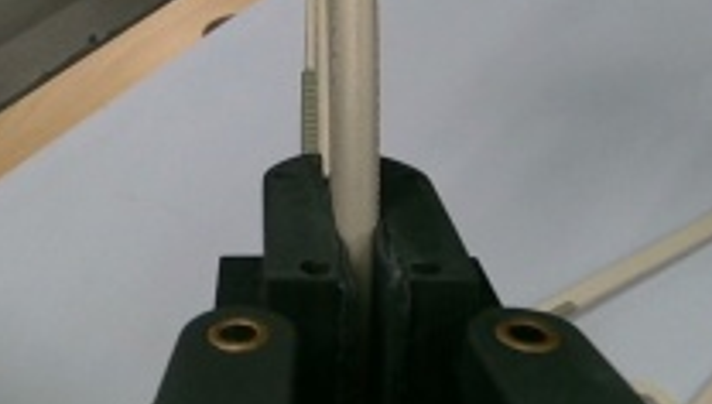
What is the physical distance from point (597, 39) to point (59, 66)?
134.8cm

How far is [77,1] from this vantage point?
1.78 meters

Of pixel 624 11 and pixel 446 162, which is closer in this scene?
pixel 446 162

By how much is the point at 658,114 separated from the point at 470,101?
0.396ft

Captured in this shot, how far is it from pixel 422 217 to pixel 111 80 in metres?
0.57

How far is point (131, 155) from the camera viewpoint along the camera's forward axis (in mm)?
516

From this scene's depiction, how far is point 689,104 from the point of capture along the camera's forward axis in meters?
0.52

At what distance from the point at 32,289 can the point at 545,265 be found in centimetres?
30.6

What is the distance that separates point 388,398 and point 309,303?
0.55 inches

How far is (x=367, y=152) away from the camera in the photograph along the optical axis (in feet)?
0.29

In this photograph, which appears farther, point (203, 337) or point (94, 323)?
point (94, 323)

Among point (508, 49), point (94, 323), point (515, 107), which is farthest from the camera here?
point (508, 49)

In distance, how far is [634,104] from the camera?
1.711 ft

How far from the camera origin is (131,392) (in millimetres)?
392

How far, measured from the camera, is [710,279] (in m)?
0.42

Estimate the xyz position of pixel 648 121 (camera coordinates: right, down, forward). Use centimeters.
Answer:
(18.9, -5.3, 50.9)

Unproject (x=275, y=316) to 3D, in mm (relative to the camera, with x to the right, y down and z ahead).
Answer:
(-8, 12, 75)

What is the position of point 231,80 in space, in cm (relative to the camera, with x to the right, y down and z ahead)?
(-9.8, -9.4, 56.7)

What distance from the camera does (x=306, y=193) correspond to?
96mm

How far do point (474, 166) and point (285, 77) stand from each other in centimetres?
16.5

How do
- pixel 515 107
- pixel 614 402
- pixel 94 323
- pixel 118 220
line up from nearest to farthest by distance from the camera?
pixel 614 402, pixel 94 323, pixel 118 220, pixel 515 107

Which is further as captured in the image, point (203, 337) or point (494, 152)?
point (494, 152)

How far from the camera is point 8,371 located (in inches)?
15.83
